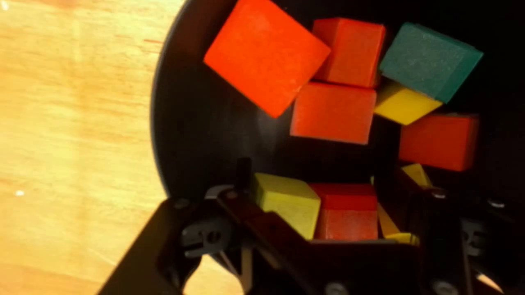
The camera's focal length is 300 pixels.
Scrolling through this picture from its upper end, which of the red block at [334, 107] or the orange-red block at [267, 55] do you come across first?
A) the red block
B) the orange-red block
-> B
If the red block at [334, 107] should be pushed away from the green cube-shaped toy block at [429, 62], do the fingers go on its right or left side in the camera image?
A) right
B) left
-> A
If a horizontal line swept up the image from its bottom edge, which would it touch first, the red block at [334, 107] or the orange-red block at [267, 55]?
A) the orange-red block
B) the red block
-> B
To grab the red block at [334, 107] from the side while staying clear of the green cube-shaped toy block at [429, 62], approach from its left or right side, camera's view?
A) left
B) right
-> A
